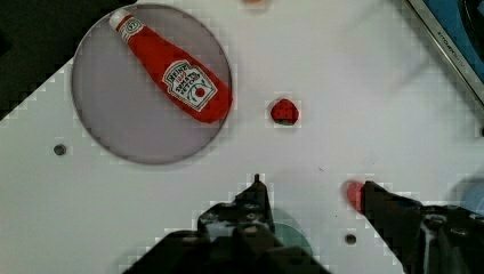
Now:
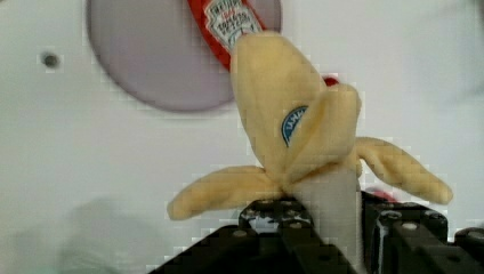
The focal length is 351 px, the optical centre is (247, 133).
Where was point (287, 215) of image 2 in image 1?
on the gripper
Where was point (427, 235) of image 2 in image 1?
on the gripper
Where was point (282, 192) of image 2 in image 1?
moved
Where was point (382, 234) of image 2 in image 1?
on the gripper
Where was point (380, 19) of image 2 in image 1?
out of view
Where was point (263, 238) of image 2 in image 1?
on the gripper
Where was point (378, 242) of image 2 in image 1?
on the gripper
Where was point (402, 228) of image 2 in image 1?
on the gripper
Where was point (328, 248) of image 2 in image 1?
on the gripper
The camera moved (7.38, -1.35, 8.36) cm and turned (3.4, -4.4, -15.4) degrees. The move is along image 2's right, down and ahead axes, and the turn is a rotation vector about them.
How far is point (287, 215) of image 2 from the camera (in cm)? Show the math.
Match in image 1: it moves with the camera, so can't triangulate
Depth ≈ 12.2 cm
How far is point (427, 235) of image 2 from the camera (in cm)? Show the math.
Match in image 1: it moves with the camera, so can't triangulate
Depth ≈ 11.0 cm
